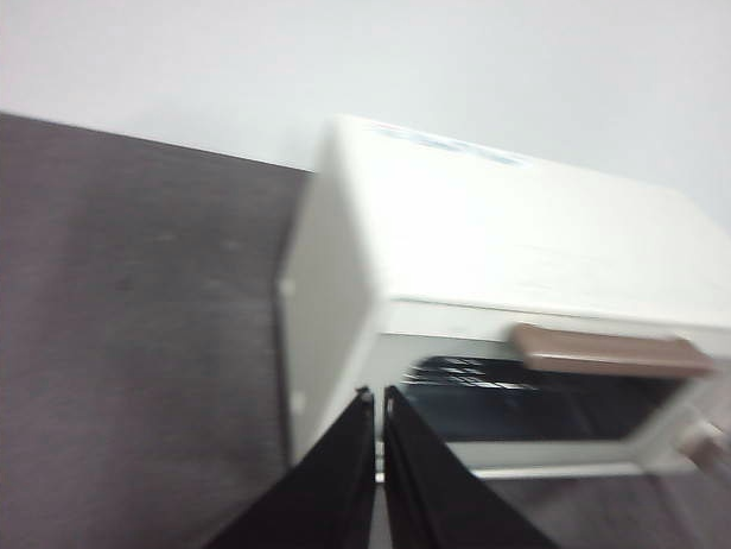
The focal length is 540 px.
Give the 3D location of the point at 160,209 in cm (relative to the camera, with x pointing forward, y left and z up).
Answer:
(59.7, 22.3, 7.1)

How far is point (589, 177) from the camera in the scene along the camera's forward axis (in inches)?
18.46

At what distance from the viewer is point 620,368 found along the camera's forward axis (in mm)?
291

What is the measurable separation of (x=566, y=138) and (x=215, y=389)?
0.639m

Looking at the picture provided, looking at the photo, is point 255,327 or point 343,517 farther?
point 255,327

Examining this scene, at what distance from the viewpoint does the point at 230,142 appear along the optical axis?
71.9 cm

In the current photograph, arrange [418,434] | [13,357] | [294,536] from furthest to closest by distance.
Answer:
[13,357], [418,434], [294,536]

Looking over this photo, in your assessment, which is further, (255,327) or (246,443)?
(255,327)

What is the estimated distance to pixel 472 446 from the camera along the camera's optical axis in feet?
1.270

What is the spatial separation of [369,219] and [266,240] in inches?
12.83

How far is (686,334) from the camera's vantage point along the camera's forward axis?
33.1 centimetres

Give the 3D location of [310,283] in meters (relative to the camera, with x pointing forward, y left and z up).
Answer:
(0.398, 0.041, -0.007)

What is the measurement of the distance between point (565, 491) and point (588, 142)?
55.9cm

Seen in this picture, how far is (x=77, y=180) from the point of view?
23.34 inches

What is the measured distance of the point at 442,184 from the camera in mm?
364

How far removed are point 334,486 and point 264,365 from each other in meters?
0.402

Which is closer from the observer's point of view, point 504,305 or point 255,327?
point 504,305

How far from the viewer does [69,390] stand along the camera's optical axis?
1.310ft

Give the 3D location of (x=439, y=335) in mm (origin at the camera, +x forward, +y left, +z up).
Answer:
(287, -40, -33)

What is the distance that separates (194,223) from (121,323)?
16.7 centimetres

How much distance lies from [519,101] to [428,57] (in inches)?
6.04

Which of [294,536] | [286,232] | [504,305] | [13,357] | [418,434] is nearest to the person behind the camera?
[294,536]

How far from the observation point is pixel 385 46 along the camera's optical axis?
26.39 inches
